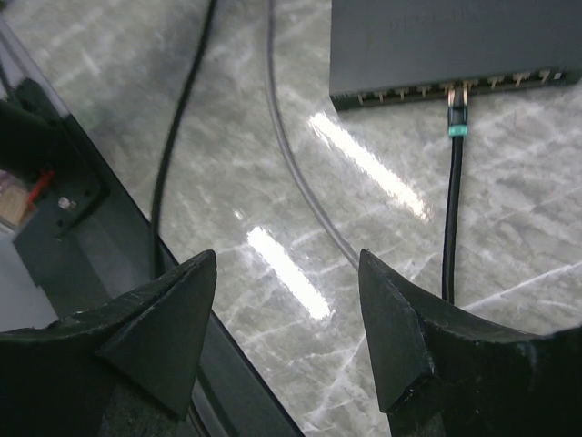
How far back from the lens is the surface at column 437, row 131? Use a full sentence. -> The surface at column 437, row 131 is at a depth of 9.9 in.
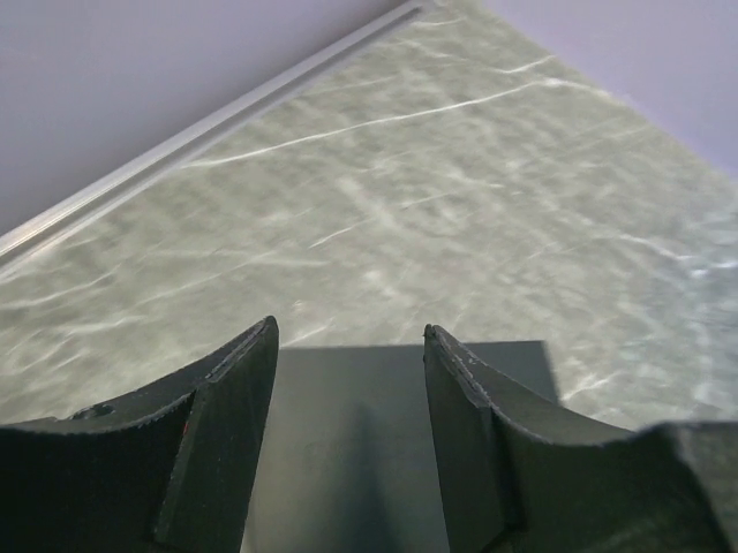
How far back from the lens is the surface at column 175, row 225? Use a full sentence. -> The surface at column 175, row 225 is at a depth of 10.0 in.
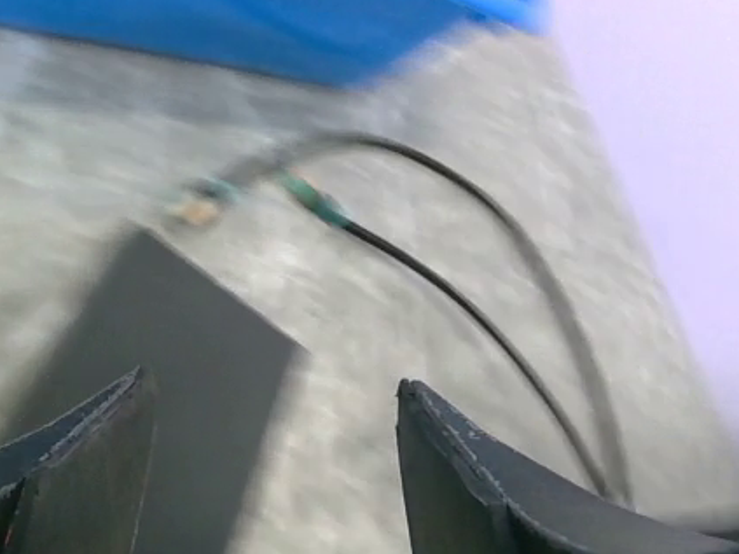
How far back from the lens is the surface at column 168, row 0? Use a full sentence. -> The surface at column 168, row 0 is at a depth of 12.3 in.
